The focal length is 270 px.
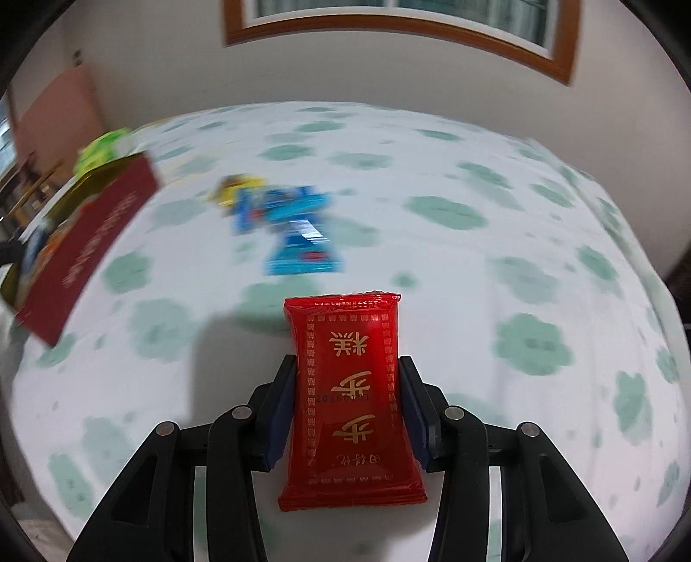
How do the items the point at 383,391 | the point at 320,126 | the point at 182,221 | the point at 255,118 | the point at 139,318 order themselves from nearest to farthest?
the point at 383,391, the point at 139,318, the point at 182,221, the point at 320,126, the point at 255,118

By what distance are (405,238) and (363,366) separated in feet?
0.36

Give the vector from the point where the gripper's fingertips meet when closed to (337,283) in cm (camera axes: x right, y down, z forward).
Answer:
(-0.6, -4.2, 3.3)

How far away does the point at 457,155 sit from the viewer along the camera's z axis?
0.947 feet

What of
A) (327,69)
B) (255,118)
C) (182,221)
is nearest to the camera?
(182,221)

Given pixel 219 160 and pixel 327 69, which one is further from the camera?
pixel 327 69

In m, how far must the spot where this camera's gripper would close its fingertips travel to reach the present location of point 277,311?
0.05

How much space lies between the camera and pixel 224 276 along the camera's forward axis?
164 mm

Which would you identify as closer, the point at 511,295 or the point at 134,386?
the point at 134,386

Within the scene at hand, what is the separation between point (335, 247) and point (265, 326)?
0.237 feet

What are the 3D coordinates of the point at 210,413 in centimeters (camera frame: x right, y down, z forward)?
(-6.9, 6.1, 11.2)

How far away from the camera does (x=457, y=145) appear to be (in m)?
0.31

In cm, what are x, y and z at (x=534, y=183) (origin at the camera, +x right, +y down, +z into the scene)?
(25.0, -14.6, 26.9)

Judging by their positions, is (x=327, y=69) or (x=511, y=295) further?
(x=327, y=69)

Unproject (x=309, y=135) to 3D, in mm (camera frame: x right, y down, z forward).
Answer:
(-49, -210, 309)

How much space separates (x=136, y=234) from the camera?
0.20 metres

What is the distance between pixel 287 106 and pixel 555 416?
0.59m

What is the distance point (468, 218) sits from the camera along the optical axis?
0.21 metres

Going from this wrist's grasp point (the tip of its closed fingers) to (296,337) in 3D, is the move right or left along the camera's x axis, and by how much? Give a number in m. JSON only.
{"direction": "left", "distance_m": 0.025}

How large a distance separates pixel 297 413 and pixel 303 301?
59mm

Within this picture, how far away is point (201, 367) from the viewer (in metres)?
0.13

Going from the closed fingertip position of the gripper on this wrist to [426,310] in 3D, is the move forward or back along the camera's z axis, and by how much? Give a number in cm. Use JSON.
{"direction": "forward", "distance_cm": 2.2}

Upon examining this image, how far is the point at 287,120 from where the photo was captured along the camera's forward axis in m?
0.36

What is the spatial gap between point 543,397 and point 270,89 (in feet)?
4.57

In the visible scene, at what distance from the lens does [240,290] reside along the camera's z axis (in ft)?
0.52

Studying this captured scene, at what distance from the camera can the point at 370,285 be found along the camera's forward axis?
6.35 inches

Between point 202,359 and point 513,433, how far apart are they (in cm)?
15.0
